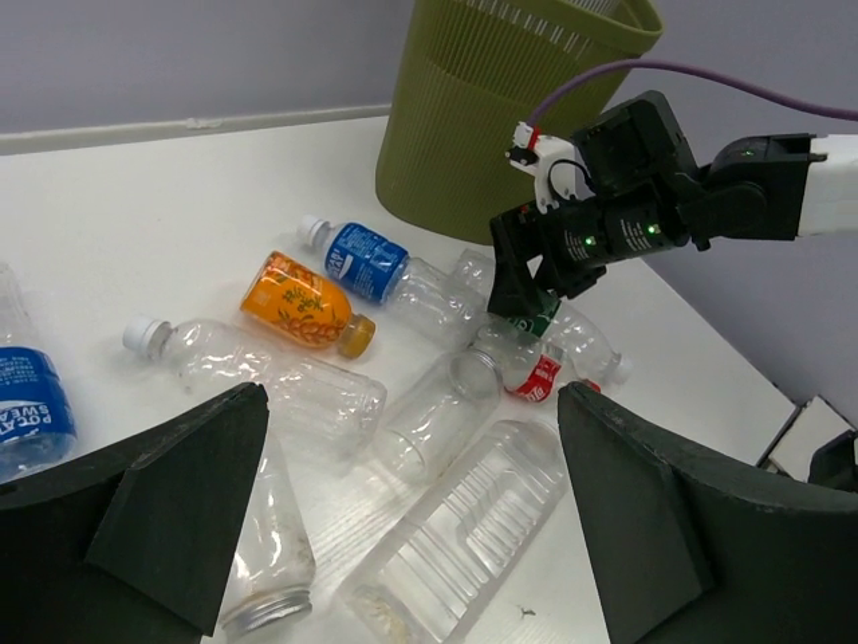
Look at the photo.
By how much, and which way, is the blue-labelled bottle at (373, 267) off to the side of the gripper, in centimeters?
5.2 cm left
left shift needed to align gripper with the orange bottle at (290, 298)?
yes
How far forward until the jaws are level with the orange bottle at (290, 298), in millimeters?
223 mm
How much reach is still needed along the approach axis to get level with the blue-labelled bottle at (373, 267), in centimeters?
29.4 cm
